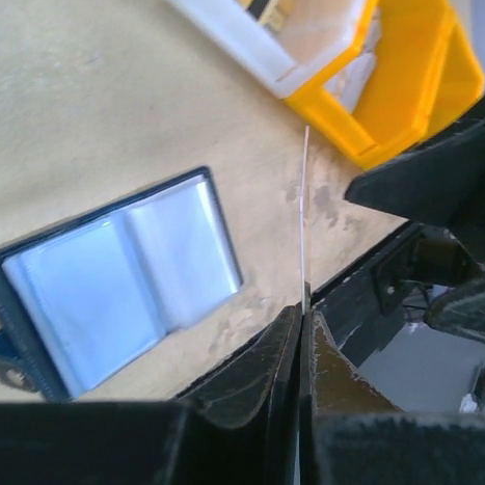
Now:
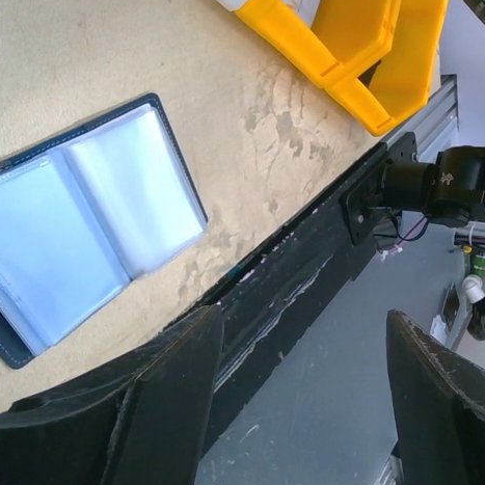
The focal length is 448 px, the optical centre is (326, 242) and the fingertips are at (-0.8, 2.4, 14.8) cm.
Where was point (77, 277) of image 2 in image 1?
[120, 328]
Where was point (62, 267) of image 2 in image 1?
[108, 317]
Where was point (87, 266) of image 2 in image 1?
[130, 318]
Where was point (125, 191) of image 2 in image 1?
[172, 252]
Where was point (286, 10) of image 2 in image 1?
[330, 99]
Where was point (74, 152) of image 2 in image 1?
[132, 215]
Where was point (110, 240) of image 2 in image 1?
[153, 296]
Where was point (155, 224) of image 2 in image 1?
[195, 283]
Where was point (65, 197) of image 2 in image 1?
[120, 255]
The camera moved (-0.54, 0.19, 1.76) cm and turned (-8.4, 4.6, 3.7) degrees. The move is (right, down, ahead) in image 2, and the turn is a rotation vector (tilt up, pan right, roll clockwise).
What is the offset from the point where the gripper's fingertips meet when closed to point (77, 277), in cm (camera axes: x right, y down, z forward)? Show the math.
Match in image 1: (120, 328)
Lens distortion: small
Without the rotation = (120, 328) rotated by (8.4, -4.6, -3.7) degrees = (83, 278)
Shift in x = 83 - 77 = 6 px, too small to triangulate
Estimated depth ~ 26.3 cm
Right of the camera ~ -14.8 cm
Down from the camera ~ 2.1 cm
Offset = (right, down, depth) - fingertips = (-14.8, 2.1, 26.3) - (-0.8, 2.4, 14.8) = (-14.0, -0.3, 11.5) cm
Would closing now pinch that exact spot? no
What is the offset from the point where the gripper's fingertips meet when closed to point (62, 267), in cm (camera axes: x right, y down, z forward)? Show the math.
Match in image 1: (108, 317)
Lens distortion: small
Without the rotation = (108, 317) rotated by (8.4, -4.6, -3.7) degrees = (69, 268)
Shift in x = 69 - 62 = 7 px, too small to triangulate
Estimated depth ~ 25.5 cm
Right of the camera ~ -15.2 cm
Down from the camera ~ 1.4 cm
Offset = (right, down, depth) - fingertips = (-15.2, 1.4, 25.5) - (-0.8, 2.4, 14.8) = (-14.4, -1.0, 10.7) cm
Would closing now pinch that exact spot? no
